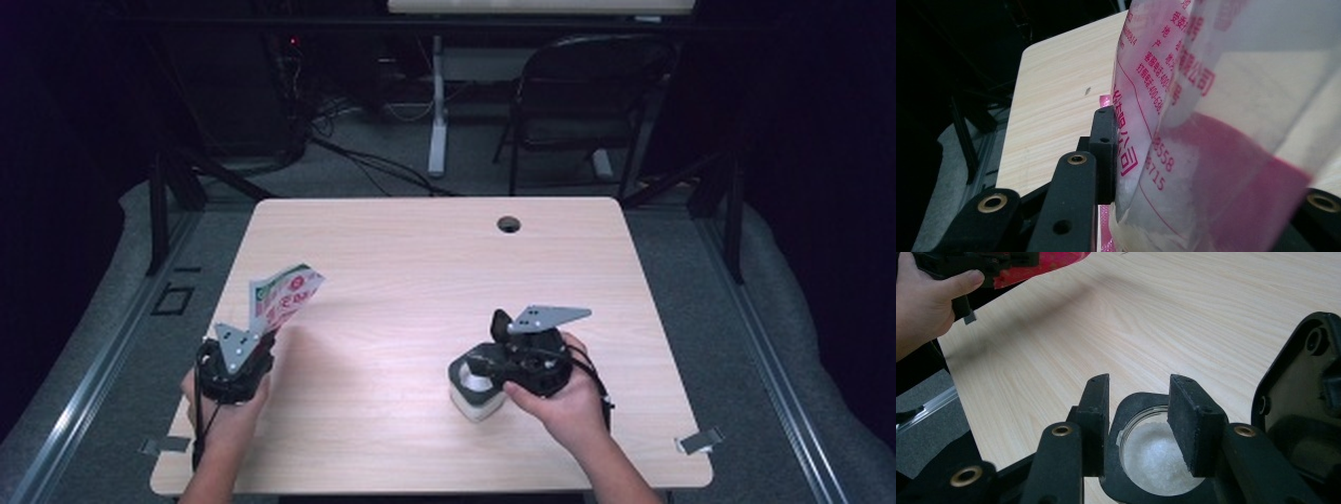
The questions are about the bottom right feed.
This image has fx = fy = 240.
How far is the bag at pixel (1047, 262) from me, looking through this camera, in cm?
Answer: Close to 33.8 cm.
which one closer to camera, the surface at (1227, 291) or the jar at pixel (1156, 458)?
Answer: It's the jar at pixel (1156, 458).
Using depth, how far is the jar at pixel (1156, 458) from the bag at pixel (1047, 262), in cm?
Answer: The distance is about 31.0 cm.
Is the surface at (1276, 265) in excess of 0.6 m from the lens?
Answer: No
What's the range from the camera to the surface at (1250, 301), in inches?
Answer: The depth is 12.3 in.
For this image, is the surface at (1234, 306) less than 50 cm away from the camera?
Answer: Yes
